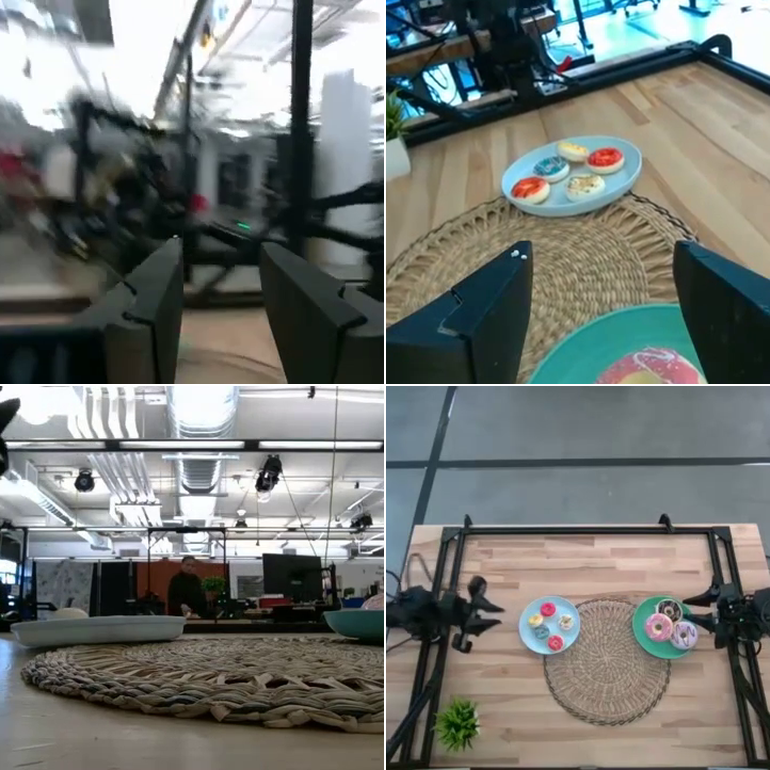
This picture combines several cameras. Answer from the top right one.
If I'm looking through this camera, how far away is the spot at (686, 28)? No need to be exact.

373 cm.

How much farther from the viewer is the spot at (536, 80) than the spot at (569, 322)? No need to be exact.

43 cm.

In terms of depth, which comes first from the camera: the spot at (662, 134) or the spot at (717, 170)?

The spot at (717, 170).

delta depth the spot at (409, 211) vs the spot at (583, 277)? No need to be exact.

18 cm.

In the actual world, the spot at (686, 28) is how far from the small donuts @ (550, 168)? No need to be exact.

374 cm.

